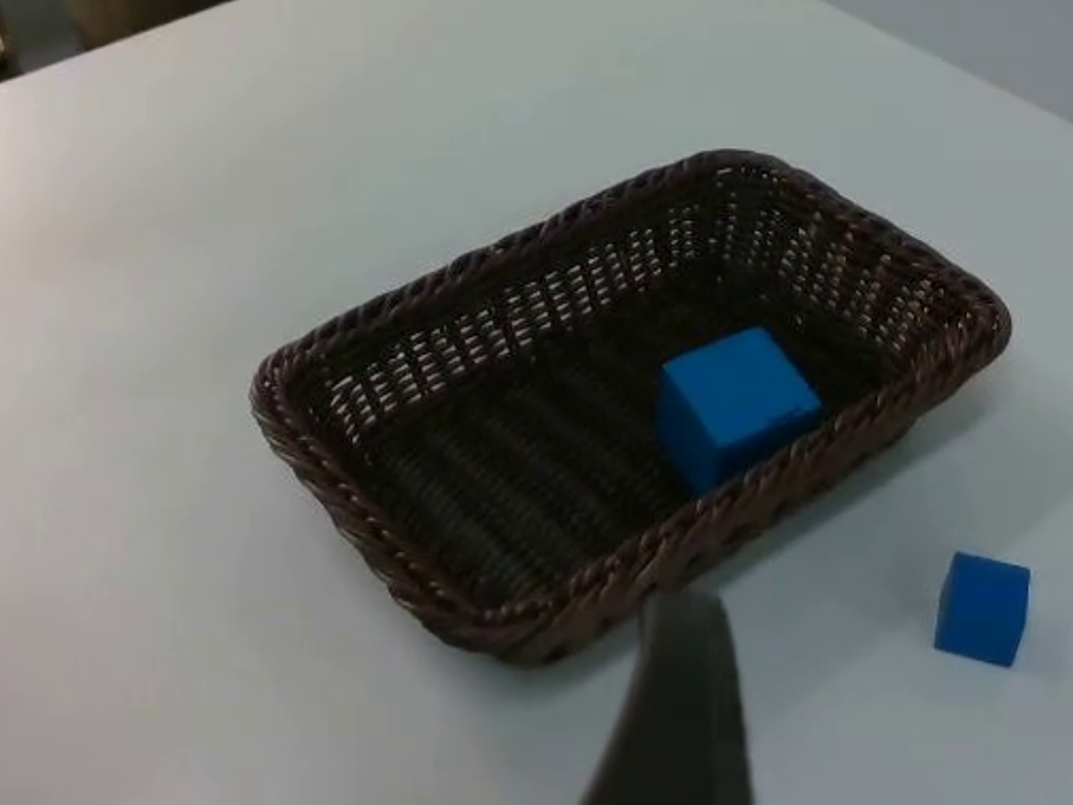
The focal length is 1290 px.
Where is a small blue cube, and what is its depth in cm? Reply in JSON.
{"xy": [734, 402], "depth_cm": 52.7}
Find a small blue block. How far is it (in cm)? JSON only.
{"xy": [984, 597], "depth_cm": 50.0}
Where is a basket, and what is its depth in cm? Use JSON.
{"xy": [466, 417], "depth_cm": 60.0}
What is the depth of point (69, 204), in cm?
74.4
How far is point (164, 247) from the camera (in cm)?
71.4
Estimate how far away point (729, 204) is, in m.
0.658
